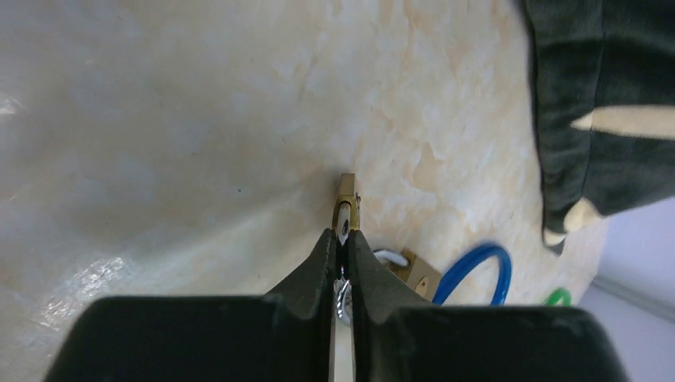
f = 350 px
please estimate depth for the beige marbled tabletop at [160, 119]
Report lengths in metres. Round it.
0.12
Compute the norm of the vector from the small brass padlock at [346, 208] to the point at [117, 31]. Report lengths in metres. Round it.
0.10
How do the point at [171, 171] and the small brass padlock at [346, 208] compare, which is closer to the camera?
point at [171, 171]
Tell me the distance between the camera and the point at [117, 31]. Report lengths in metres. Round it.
0.10
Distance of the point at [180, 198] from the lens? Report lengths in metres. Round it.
0.13
